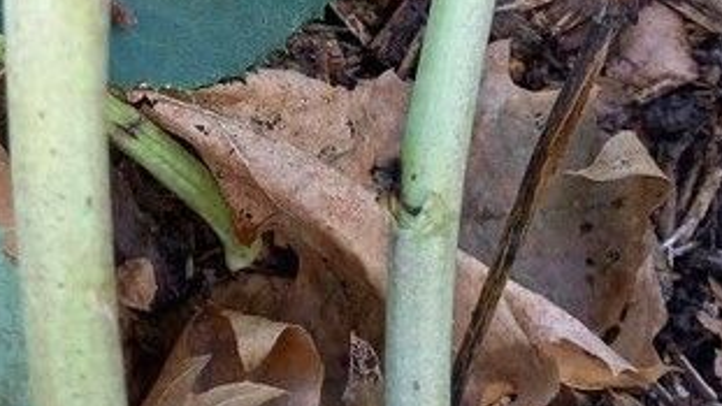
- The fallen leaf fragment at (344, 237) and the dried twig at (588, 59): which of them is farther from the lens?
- the fallen leaf fragment
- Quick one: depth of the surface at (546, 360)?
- 40.3 centimetres
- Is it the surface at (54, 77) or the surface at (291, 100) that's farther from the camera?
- the surface at (291, 100)
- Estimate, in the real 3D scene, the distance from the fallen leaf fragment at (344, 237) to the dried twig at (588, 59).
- 7.6 centimetres
